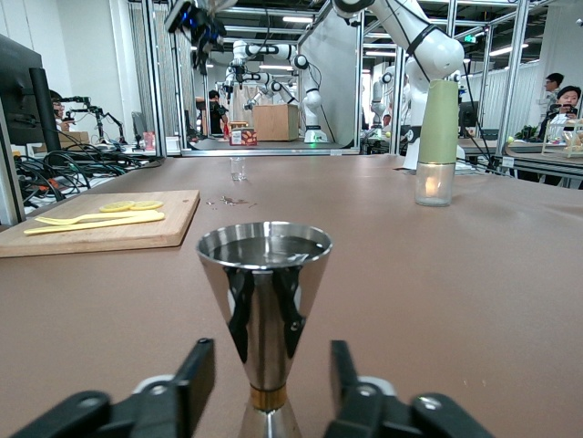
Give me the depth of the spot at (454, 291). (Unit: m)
0.34
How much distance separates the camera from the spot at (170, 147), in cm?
233
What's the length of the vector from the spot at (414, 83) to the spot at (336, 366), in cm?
115
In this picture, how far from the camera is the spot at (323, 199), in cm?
77
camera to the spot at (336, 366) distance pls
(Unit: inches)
5
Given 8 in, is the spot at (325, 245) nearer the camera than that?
yes
